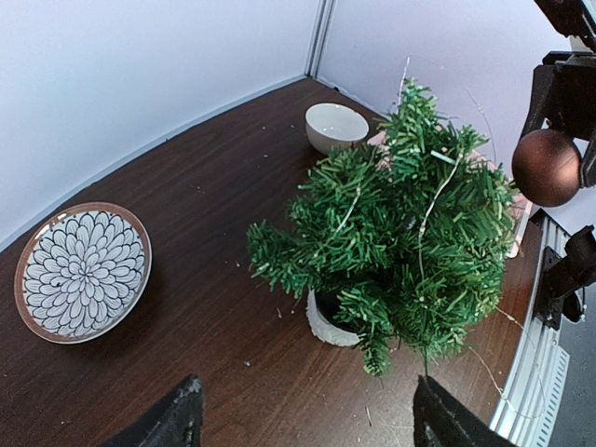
(1) To set a sponge in the opposite half of the image from the patterned plate at (x=84, y=267), should the robot put it in the left or right half?
Solution: Right
(2) A gripper heading camera-right to come level with the dark red ball halts here. Which error is this, stopped short or overshot?
Solution: Stopped short
